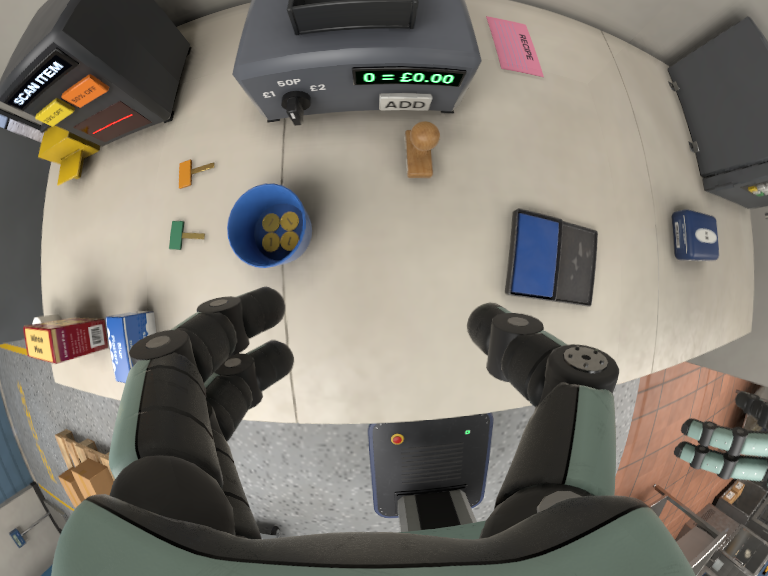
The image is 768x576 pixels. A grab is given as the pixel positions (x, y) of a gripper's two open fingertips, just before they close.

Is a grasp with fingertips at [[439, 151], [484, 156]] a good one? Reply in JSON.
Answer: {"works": false, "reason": "finger_hits_object"}

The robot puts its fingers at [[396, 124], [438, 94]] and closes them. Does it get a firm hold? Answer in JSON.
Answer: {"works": false, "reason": "misses"}

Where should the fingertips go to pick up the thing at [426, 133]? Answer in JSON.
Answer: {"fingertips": [[400, 135], [444, 151]]}

